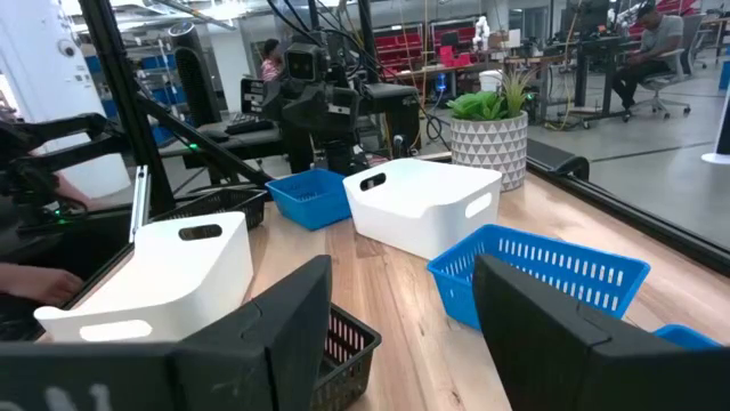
If something struck the blue basket @ x=597, y=275 on its left as seen in the photo, would the blue basket @ x=597, y=275 move toward the middle or the edge of the frame?

the edge

If the camera pans right, does the blue basket @ x=597, y=275 leave the frame earlier or later than whatever is at the centre right now?

later

